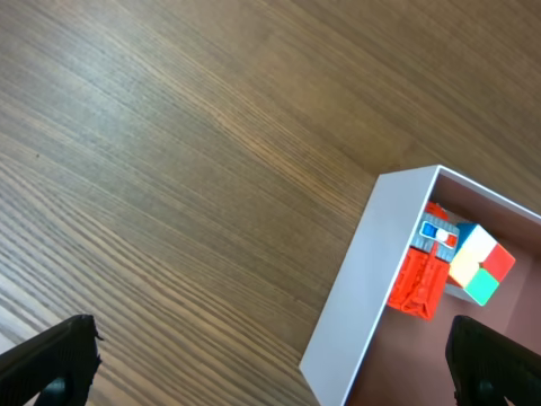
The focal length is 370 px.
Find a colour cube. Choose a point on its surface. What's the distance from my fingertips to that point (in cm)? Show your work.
Where the fingertips would meet: at (270, 333), depth: about 9.5 cm
Colour cube: at (482, 263), depth: about 30.3 cm
Forward = object depth - fingertip depth = 30.3 - 9.5 = 20.8 cm
Right of the fingertips: about 17.5 cm
Down from the fingertips: about 1.6 cm
Straight-line distance = sqrt(forward^2 + right^2 + down^2) = sqrt(20.8^2 + 17.5^2 + 1.6^2) = 27.2 cm
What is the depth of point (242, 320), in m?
0.318
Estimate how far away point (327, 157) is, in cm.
33.2
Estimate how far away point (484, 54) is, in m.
0.361
